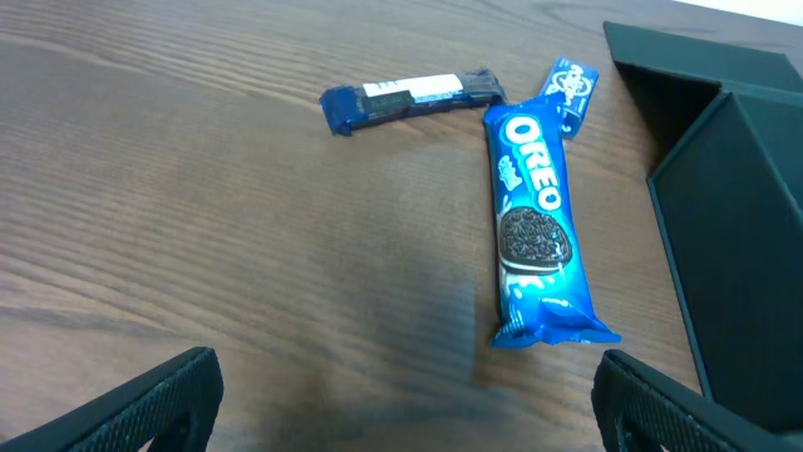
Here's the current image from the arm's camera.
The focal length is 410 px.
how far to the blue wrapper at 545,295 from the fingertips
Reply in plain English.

From the fingertips, the distance to the blue wrapper at 545,295 comes to 11.7 centimeters.

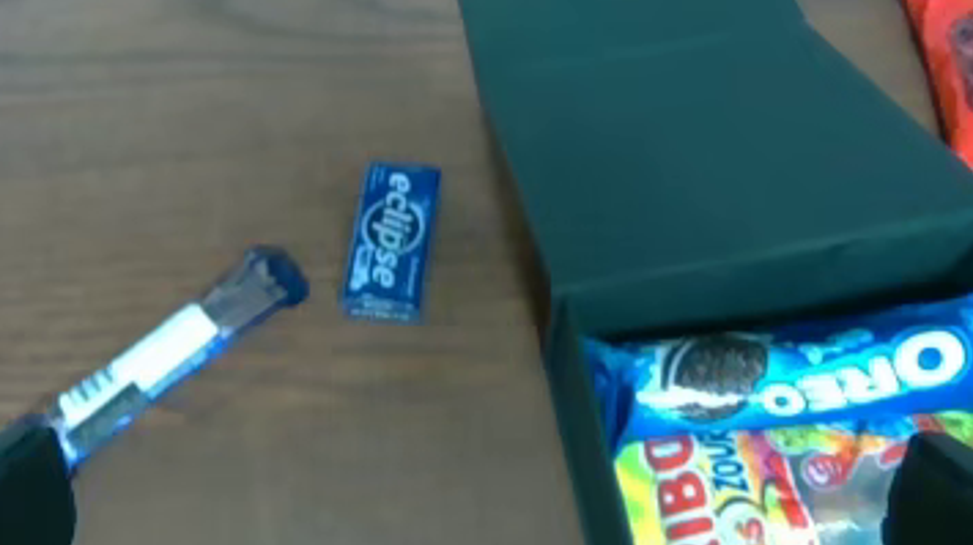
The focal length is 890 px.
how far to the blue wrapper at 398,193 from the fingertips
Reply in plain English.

From the fingertips, the distance to the blue wrapper at 398,193 comes to 35.6 centimeters.

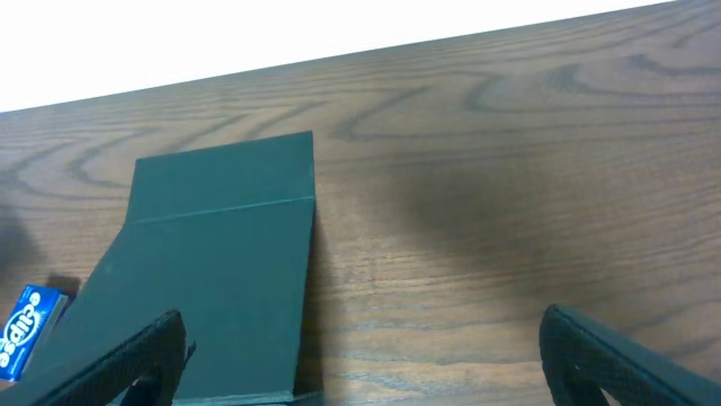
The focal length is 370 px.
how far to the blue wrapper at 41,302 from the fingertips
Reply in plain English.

From the fingertips, the distance to the blue wrapper at 41,302 comes to 37.3 centimeters.

